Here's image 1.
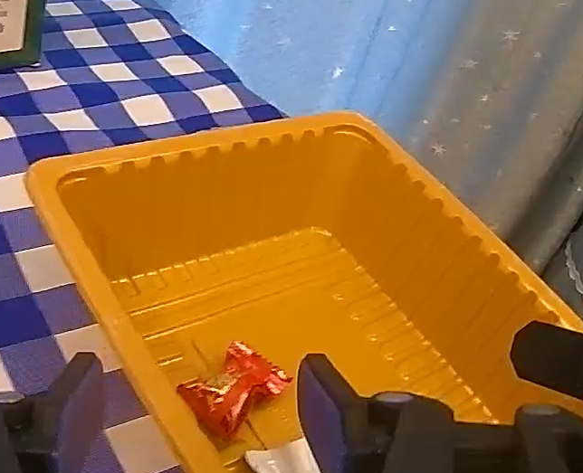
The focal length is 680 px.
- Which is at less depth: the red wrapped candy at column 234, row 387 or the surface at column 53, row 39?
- the red wrapped candy at column 234, row 387
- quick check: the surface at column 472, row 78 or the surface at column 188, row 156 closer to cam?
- the surface at column 188, row 156
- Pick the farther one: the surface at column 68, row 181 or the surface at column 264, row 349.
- the surface at column 264, row 349
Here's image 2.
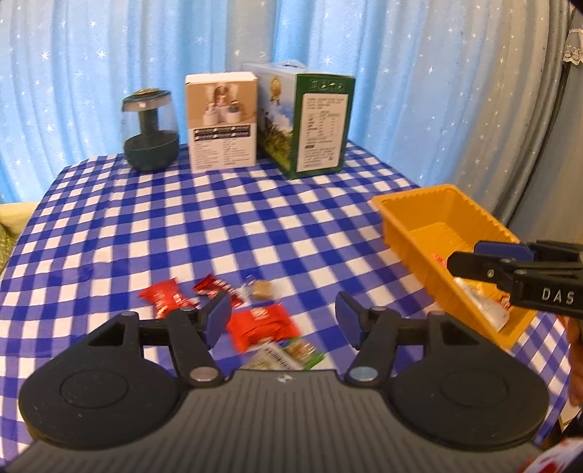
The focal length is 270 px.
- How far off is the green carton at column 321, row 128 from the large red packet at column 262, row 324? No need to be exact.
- about 36 centimetres
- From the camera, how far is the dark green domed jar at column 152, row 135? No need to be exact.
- about 47 centimetres
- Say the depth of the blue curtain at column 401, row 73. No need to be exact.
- about 69 centimetres
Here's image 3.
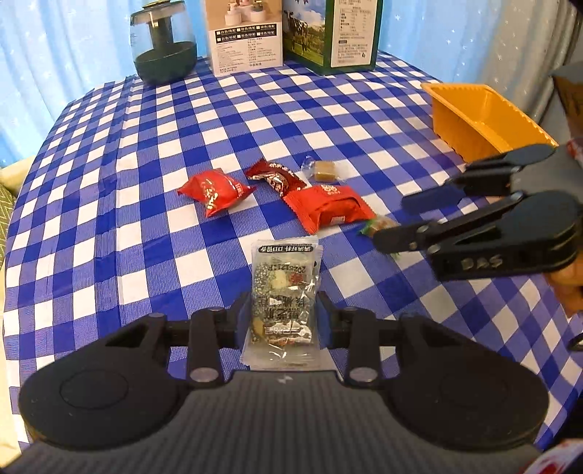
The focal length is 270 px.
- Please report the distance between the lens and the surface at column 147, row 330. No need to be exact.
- about 8 centimetres
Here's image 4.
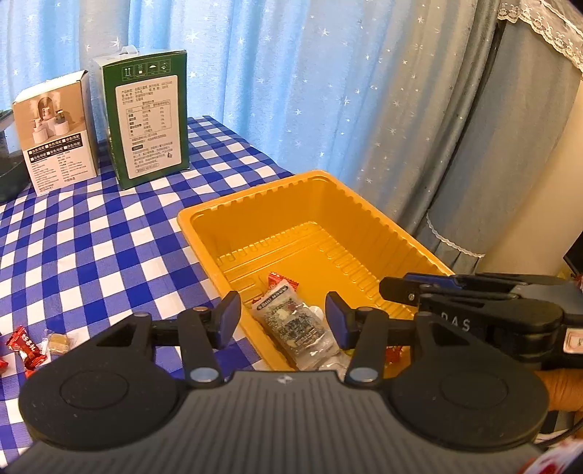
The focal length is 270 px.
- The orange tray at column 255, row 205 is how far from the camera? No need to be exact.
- about 31 centimetres
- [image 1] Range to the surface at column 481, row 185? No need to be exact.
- about 123 centimetres
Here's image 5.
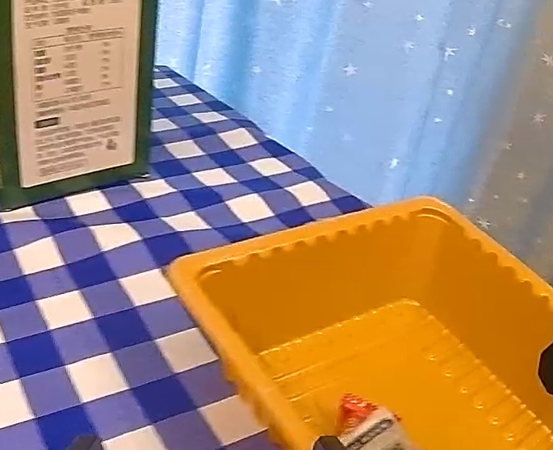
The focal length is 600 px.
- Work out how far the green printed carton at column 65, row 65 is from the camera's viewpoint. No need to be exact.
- about 39 centimetres
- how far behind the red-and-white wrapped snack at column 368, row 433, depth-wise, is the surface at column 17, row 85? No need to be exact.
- about 10 centimetres
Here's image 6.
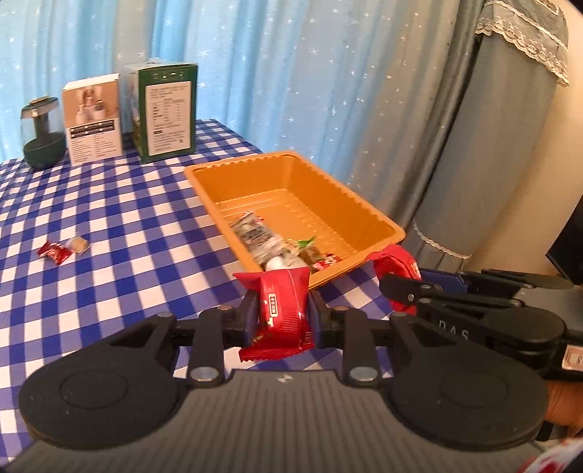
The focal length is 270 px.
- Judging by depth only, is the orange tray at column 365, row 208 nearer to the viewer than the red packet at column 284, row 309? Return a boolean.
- false
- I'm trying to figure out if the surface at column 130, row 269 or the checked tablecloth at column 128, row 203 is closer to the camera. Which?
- the surface at column 130, row 269
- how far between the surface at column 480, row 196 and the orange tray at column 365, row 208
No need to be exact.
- about 89 centimetres
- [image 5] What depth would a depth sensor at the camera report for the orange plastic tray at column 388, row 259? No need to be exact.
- about 39 centimetres
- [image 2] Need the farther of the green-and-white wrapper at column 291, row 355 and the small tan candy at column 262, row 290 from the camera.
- the small tan candy
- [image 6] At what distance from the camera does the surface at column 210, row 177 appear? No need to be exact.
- about 41 centimetres
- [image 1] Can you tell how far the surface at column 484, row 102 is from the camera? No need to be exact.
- about 114 centimetres
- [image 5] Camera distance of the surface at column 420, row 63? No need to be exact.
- about 85 centimetres
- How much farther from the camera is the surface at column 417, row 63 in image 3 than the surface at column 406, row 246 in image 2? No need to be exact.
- 38 centimetres
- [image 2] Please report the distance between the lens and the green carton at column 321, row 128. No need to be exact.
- about 46 centimetres
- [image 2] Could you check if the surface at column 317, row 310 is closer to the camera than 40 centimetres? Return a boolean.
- true
